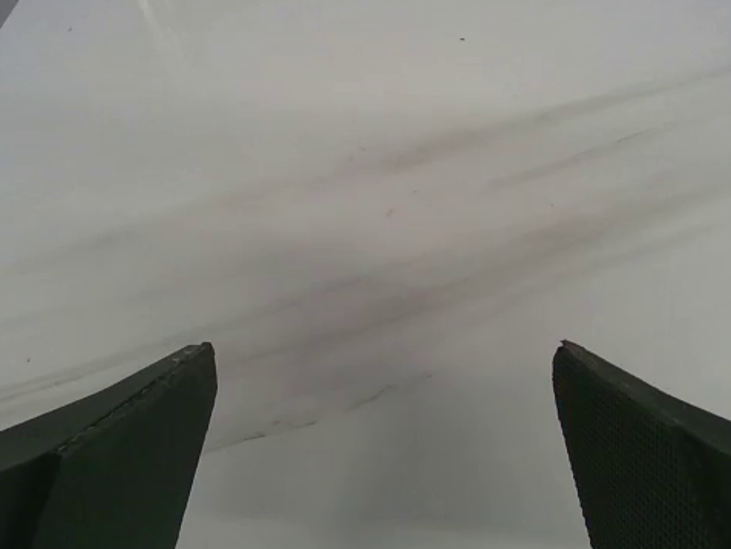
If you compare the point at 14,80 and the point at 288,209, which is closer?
the point at 288,209

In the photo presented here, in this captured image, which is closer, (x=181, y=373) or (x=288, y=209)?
(x=181, y=373)

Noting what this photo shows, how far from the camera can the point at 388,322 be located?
8.93 inches

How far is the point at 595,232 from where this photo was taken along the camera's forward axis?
0.783 ft

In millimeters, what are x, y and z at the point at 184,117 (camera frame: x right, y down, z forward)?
(-87, -76, 292)

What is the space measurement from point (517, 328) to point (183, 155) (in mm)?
170

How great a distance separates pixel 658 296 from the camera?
22.2 centimetres

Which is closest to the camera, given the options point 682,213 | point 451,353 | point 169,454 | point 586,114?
point 169,454

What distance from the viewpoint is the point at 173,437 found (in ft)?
0.413

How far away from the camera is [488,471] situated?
0.643 ft

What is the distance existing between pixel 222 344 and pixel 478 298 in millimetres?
99

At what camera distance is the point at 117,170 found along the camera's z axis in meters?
0.279

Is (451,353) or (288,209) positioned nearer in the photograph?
(451,353)

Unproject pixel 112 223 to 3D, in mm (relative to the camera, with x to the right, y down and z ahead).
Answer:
(-110, -22, 263)

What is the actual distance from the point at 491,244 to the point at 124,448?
0.170 meters

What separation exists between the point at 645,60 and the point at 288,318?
21.0 centimetres

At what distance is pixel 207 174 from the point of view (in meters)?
0.273

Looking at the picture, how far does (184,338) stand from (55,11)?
0.234 meters

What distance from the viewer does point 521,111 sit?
27.5 centimetres

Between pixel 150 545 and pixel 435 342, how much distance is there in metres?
0.129

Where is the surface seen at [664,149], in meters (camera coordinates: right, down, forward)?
(0.130, -0.054, 0.257)

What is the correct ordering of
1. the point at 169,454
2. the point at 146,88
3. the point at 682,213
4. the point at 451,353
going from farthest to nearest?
the point at 146,88
the point at 682,213
the point at 451,353
the point at 169,454

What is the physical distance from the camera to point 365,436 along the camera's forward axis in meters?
0.206
